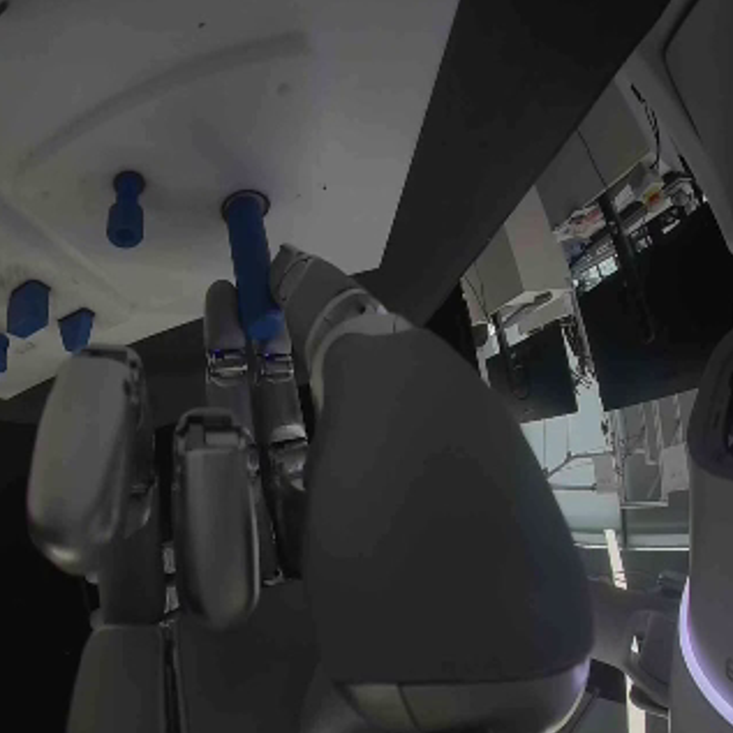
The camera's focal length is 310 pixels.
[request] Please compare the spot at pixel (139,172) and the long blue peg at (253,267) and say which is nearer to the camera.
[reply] The spot at pixel (139,172)
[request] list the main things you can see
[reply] robot hand, blue pegs, pale panel, dark panels in the background
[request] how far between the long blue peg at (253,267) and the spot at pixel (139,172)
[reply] 0.055 meters
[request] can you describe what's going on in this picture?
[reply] a grey robot hand is reaching up to a pale surface and its fingers are around a long blue piece. a few other blue pieces stick out of the same surface. on the right there's a cluttered indoor space with dark panels.
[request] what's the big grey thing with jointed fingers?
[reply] a robot hand
